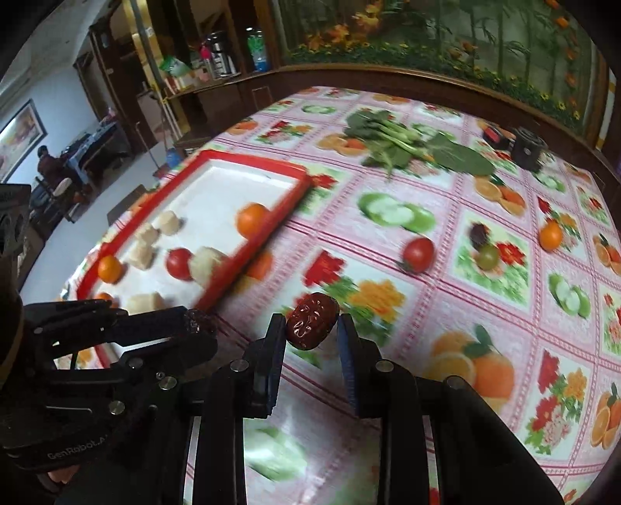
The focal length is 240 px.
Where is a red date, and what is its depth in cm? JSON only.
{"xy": [311, 321], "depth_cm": 11.0}
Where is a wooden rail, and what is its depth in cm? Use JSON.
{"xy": [427, 84], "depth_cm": 76.5}
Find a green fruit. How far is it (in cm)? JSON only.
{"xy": [487, 255], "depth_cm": 17.0}
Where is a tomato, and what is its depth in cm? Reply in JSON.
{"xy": [418, 251], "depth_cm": 17.5}
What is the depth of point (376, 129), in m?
0.34
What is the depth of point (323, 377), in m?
0.16
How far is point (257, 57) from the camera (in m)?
1.00
